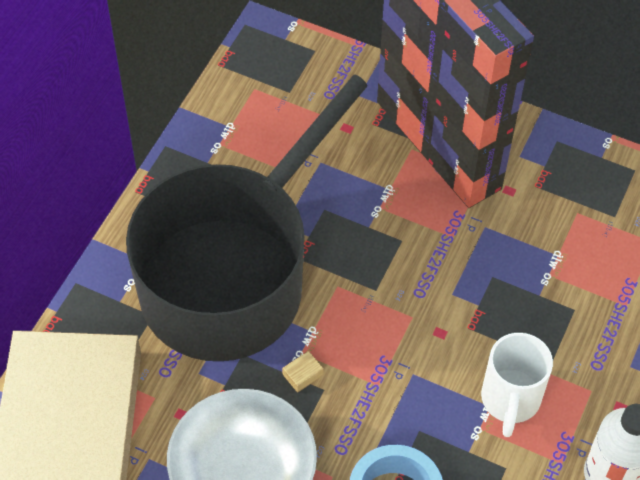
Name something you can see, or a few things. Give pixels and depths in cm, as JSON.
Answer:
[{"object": "mug", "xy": [518, 369], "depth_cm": 164.4}, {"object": "pot", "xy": [225, 250], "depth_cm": 172.9}]

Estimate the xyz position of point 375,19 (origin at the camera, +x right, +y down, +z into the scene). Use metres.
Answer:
(0.106, -0.422, 2.747)

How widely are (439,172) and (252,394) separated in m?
0.40

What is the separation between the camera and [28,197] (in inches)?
83.50

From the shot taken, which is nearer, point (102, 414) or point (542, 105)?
point (102, 414)

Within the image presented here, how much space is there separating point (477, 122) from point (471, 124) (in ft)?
0.06

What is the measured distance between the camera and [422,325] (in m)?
1.68

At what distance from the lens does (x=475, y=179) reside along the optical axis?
1.72 meters

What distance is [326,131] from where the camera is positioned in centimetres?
167.5

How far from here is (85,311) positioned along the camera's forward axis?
168.7 cm

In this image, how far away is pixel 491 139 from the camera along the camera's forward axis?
1.66 m

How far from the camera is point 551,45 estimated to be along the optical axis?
2716mm

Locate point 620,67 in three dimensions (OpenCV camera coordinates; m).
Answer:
(0.564, -0.324, 2.690)

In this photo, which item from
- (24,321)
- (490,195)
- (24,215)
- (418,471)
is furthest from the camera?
(24,321)

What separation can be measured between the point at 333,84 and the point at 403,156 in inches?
5.68

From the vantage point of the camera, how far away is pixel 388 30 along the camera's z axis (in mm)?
1719

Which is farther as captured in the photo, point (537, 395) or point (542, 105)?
point (542, 105)

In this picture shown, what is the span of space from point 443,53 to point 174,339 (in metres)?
0.45
